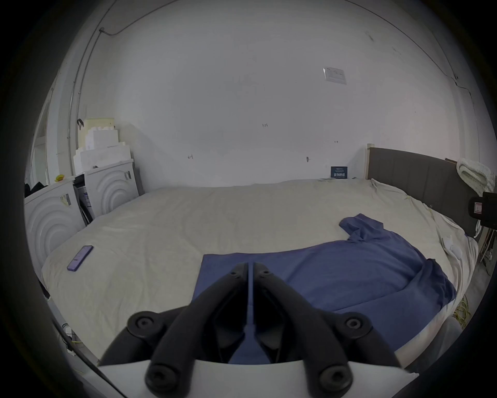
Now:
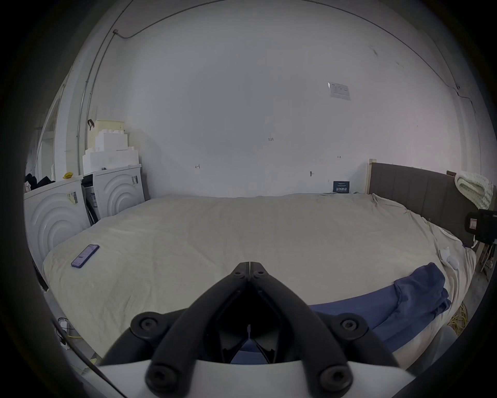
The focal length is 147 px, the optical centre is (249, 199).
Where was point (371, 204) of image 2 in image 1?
[370, 189]
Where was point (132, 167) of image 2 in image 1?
[124, 163]
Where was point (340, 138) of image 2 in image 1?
[337, 122]
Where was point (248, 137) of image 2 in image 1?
[241, 124]
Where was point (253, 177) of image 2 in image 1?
[248, 165]
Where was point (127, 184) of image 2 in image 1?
[120, 181]
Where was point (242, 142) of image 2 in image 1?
[235, 129]
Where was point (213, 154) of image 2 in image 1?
[206, 144]
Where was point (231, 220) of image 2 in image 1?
[225, 210]
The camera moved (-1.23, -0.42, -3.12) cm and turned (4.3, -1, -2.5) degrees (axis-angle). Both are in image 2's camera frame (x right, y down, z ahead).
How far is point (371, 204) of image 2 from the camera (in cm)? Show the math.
Match in image 1: (370, 189)
Lens distortion: too large to triangulate
Depth ~ 77.7 cm
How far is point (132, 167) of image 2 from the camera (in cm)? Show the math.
Match in image 1: (124, 163)
Lens distortion: too large to triangulate
Depth ~ 103.8 cm
